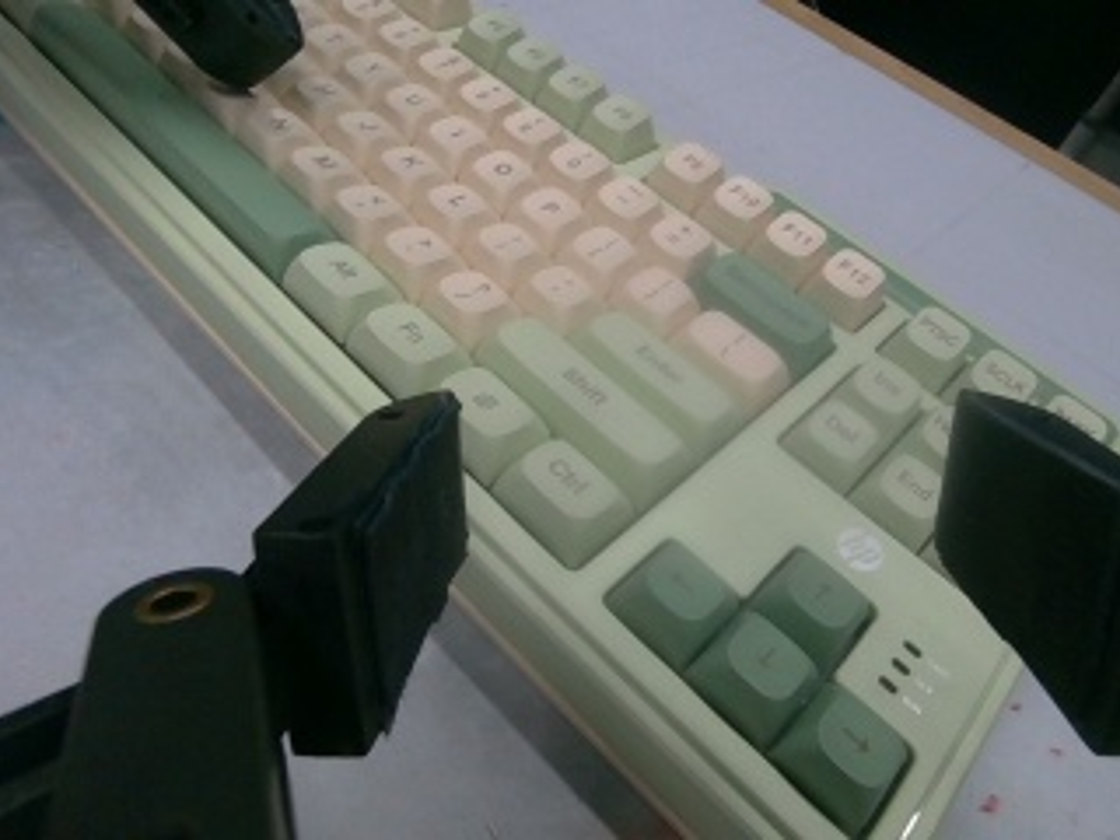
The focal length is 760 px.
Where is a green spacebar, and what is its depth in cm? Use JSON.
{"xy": [239, 194], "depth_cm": 17.4}
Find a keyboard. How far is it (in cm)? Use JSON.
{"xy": [425, 218], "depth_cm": 18.9}
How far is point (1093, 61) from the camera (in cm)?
139.2
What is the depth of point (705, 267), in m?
0.198
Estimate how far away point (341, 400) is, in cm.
15.4
